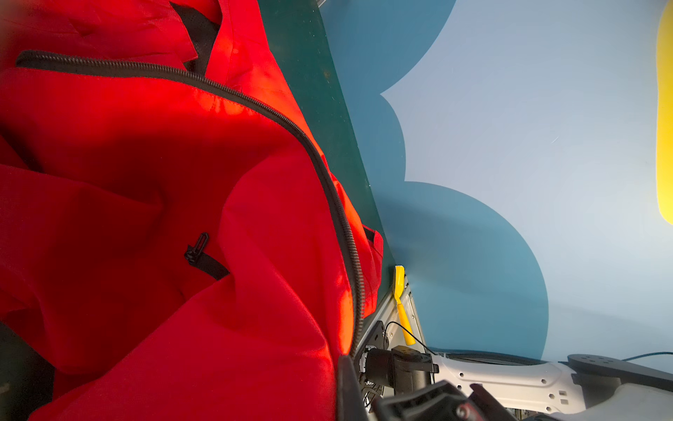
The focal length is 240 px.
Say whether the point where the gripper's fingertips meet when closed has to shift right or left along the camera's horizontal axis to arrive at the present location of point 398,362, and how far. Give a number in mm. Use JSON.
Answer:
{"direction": "right", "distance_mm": 121}

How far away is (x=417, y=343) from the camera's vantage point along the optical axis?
2.424ft

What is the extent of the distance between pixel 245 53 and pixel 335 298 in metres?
0.36

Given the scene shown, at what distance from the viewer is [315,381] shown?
8.4 centimetres

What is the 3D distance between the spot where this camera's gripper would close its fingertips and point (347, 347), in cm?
1.7

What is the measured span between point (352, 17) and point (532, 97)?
427mm

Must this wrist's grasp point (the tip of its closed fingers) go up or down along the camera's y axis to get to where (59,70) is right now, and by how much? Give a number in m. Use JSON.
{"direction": "up", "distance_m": 0.133}

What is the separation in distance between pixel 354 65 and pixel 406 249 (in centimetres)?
50.0

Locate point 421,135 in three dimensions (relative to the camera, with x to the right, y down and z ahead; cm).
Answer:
(22.2, -21.5, 58.0)

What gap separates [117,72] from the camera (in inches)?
5.67

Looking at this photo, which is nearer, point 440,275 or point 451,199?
point 451,199

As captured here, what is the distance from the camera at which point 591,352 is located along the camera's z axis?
0.56 meters

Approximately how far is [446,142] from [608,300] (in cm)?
46.9

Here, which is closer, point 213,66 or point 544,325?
point 213,66

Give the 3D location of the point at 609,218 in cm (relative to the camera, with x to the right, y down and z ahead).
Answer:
(53.8, -2.3, 45.3)

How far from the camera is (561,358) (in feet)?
1.99

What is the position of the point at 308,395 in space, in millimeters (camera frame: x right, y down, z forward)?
(-8, 53, 80)

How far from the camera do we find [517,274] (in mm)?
588

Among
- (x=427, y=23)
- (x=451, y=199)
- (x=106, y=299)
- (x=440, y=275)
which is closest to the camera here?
(x=106, y=299)

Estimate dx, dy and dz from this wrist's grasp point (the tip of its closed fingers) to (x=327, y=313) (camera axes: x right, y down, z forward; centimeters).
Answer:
(-0.1, -1.2, 2.3)

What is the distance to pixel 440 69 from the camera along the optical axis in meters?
0.51

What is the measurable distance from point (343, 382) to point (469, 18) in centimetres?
62.5

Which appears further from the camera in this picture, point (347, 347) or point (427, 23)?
point (427, 23)

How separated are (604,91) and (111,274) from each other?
28.53 inches

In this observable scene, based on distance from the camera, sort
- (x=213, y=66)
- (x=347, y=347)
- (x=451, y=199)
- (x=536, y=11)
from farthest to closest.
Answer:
1. (x=451, y=199)
2. (x=536, y=11)
3. (x=213, y=66)
4. (x=347, y=347)

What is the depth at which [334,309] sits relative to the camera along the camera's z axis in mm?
116

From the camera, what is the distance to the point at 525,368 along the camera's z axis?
0.37 metres
